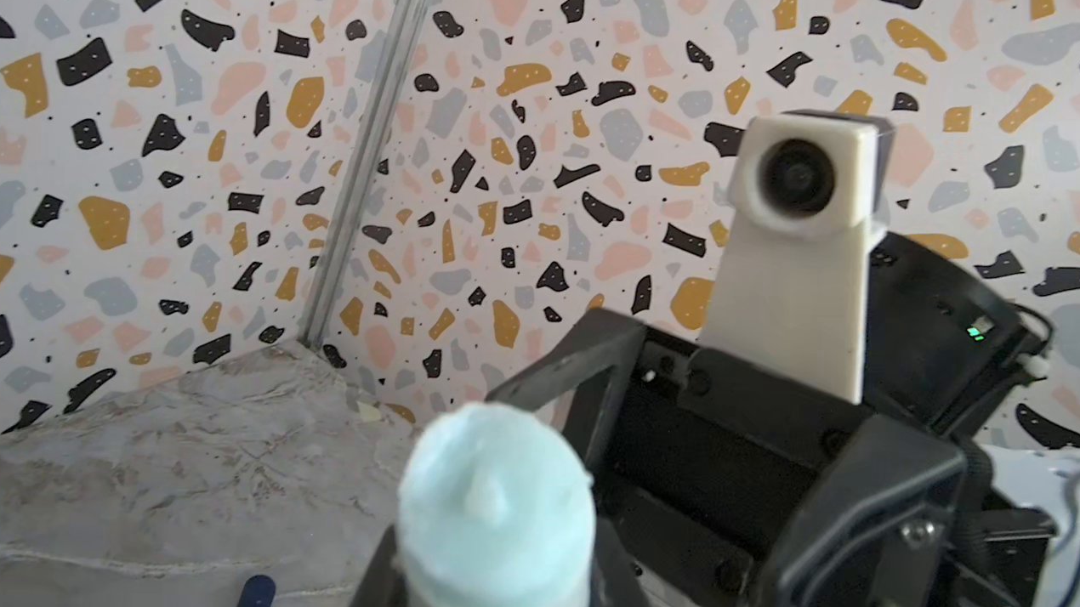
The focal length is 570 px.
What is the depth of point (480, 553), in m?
0.06
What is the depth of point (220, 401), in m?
0.66
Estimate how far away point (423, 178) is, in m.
0.82
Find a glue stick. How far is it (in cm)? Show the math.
Pixel: (493, 563)
Edges: (395, 560), (594, 560)
Apparent size = 594 − 395 = 199 px
Real size ≈ 2.3 cm
Distance = focal length × real size ÷ apparent size = 570 × 2.3 ÷ 199 = 6.6 cm
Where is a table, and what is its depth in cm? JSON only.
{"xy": [55, 537], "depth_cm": 45.1}
